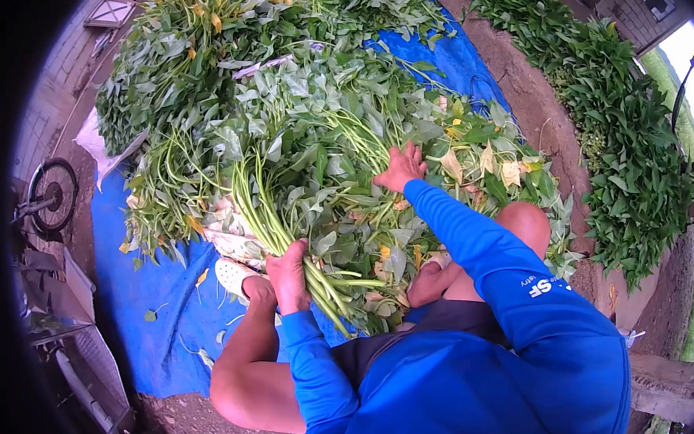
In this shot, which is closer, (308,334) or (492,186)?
(308,334)

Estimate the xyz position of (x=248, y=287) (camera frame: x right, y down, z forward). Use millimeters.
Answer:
(-302, 209, 665)

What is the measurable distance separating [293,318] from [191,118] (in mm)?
771

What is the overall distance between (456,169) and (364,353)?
54.3 cm

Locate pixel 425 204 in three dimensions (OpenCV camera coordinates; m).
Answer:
(0.153, -0.026, 0.457)

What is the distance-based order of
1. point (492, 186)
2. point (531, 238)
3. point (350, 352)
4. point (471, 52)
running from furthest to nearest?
1. point (471, 52)
2. point (492, 186)
3. point (350, 352)
4. point (531, 238)

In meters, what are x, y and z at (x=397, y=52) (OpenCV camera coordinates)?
(0.200, -0.746, 0.885)

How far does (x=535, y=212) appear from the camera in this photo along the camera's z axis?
34.2 cm

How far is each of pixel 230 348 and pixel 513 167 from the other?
3.017 feet

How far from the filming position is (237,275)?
71.4 centimetres

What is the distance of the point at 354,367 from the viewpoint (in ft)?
1.403

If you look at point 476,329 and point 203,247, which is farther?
point 203,247

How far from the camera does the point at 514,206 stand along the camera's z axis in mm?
378

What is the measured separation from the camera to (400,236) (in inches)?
26.26

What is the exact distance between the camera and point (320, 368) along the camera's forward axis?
344 mm

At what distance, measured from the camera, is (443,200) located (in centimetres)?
43.0

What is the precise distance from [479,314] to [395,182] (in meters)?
0.343

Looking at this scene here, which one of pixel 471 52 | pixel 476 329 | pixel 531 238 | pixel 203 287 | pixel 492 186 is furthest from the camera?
pixel 471 52

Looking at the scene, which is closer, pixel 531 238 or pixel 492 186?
pixel 531 238

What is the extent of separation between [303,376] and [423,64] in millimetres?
1144

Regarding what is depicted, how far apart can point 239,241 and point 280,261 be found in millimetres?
396

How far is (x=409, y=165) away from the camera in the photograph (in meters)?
0.554

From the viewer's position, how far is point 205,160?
0.792m
